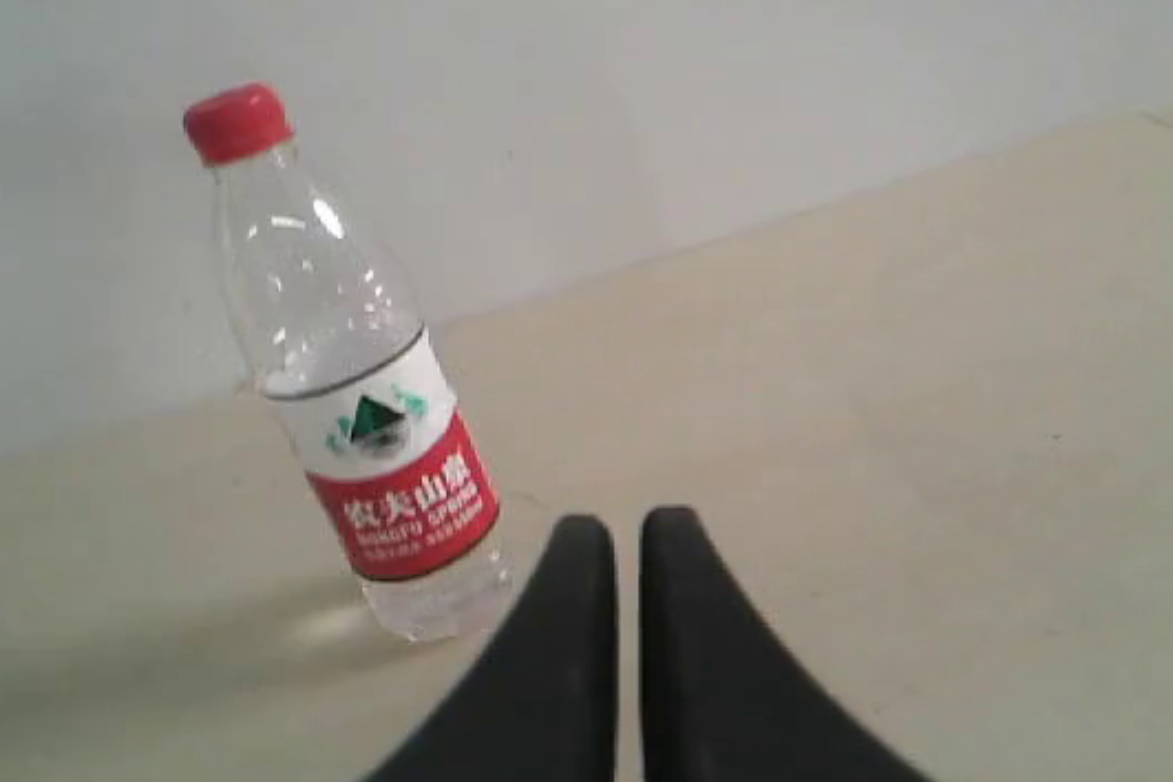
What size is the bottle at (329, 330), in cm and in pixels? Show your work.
Physical span ≈ 23.0 cm
Endpoints: (225, 90), (461, 633)
Apparent span = √((461 - 225)² + (633 - 90)²) = 592 px
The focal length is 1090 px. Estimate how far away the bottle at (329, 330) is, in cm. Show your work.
Distance from the camera = focal length · physical span / apparent span = 1090 · 23.0 / 592 = 42.3 cm
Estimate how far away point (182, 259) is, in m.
0.686
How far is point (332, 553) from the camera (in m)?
0.522
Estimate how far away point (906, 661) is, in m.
0.377
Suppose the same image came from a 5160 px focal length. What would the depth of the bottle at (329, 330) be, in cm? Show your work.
Distance from the camera = focal length · physical span / apparent span = 5160 · 23.0 / 592 = 200.5 cm
